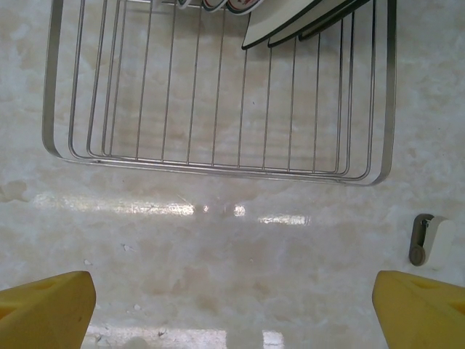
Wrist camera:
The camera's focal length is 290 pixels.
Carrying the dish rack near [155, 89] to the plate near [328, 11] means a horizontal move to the right in the frame.
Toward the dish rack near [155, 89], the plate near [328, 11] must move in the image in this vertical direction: down.
